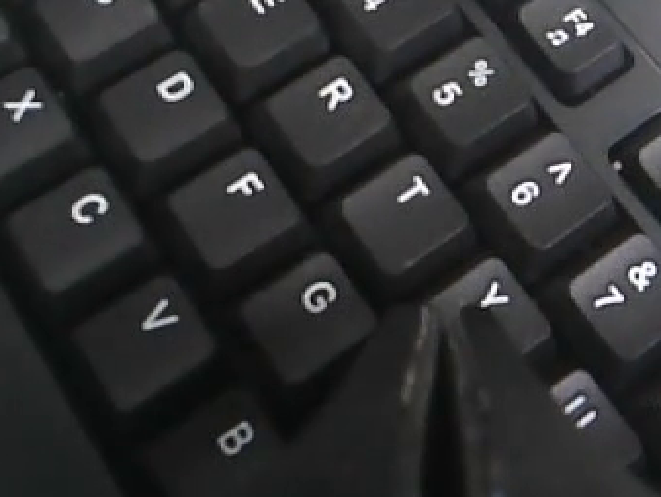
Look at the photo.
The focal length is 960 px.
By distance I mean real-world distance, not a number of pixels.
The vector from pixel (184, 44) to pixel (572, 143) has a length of 6.0 centimeters.
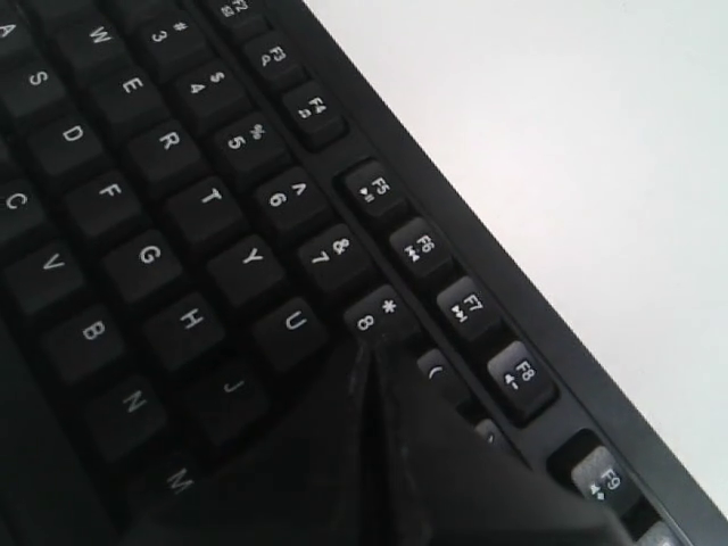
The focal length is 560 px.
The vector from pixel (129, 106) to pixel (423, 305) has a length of 8.9 centimeters.
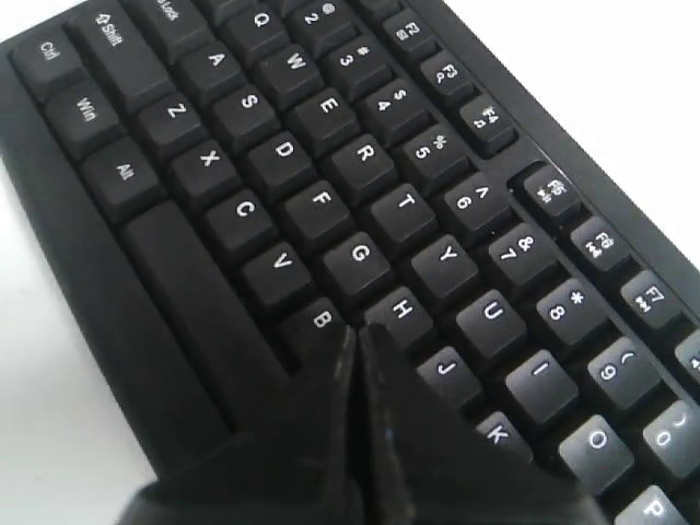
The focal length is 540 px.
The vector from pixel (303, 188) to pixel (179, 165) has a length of 3.5 centimeters.
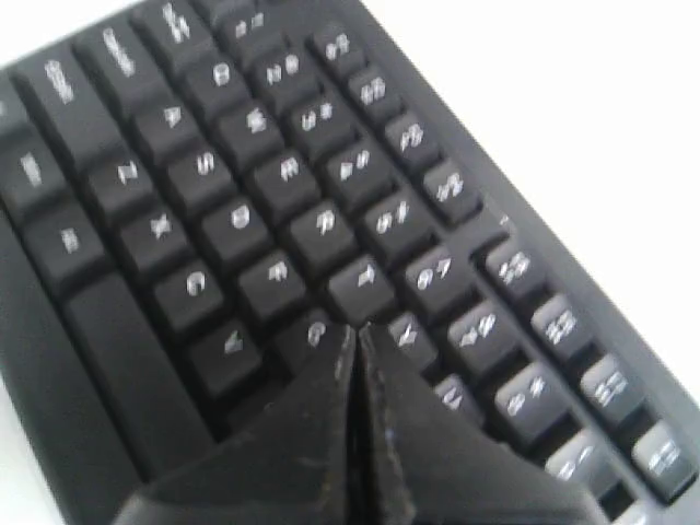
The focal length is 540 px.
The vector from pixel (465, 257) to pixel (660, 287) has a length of 7.3 centimeters.
